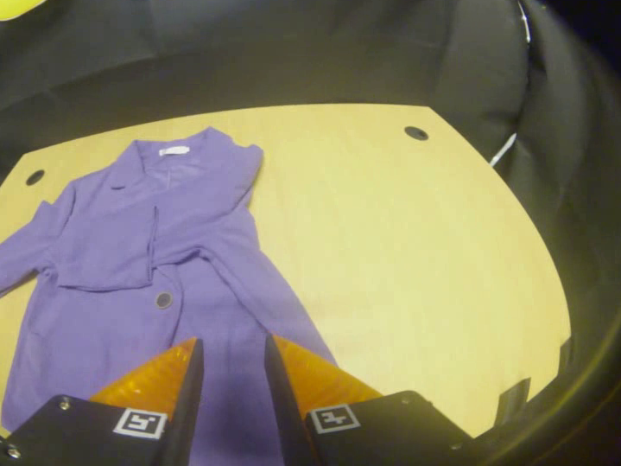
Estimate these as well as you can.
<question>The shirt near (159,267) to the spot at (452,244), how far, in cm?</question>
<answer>39.5 centimetres</answer>
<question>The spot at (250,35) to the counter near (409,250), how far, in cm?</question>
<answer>51.1 centimetres</answer>
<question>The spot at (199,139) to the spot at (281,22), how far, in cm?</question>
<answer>32.2 centimetres</answer>
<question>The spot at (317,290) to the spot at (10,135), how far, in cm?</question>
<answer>83.6 centimetres</answer>
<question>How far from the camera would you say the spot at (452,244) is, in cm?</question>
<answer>37.4 centimetres</answer>
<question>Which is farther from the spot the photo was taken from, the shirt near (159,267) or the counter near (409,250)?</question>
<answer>the counter</answer>
